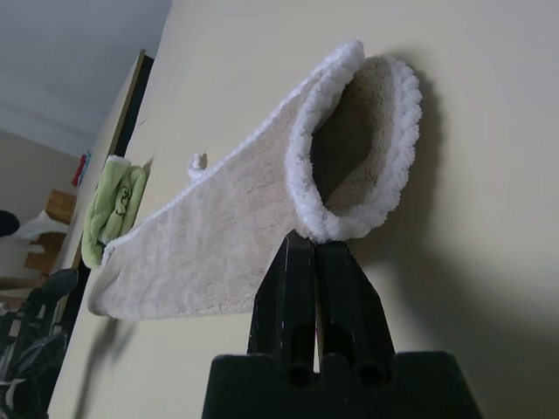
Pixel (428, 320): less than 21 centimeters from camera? Yes
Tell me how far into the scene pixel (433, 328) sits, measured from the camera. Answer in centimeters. The camera is 11 centimeters from pixel (433, 328).
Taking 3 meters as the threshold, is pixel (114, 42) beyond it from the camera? No
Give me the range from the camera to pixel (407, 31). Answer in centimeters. Its depth is about 16 centimeters.
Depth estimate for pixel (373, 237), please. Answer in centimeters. Pixel (373, 237) sits about 14 centimeters away.
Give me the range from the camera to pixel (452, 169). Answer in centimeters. Approximately 12 centimeters.
